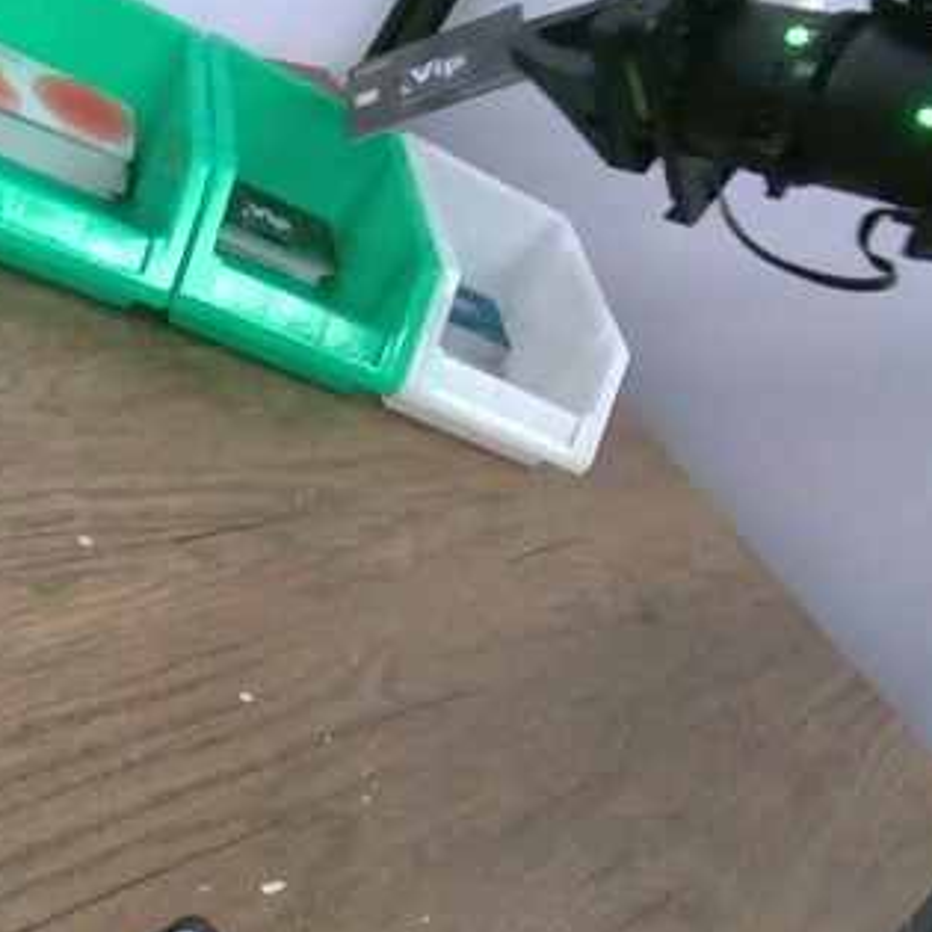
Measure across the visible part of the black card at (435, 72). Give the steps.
Physical size: about 7.7 cm
Edge pixels: (351, 104), (514, 43)
Size in the image = sqrt((514 - 351)^2 + (104 - 43)^2) = 174 px
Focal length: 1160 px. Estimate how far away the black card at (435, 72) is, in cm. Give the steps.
Distance = focal length * physical size / size in the image = 1160 * 7.7 / 174 = 51.3 cm
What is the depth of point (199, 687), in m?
0.424
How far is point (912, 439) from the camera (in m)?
0.706
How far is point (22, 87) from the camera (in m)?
0.571
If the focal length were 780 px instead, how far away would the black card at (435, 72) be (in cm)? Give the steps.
Distance = focal length * physical size / size in the image = 780 * 7.7 / 174 = 34.5 cm
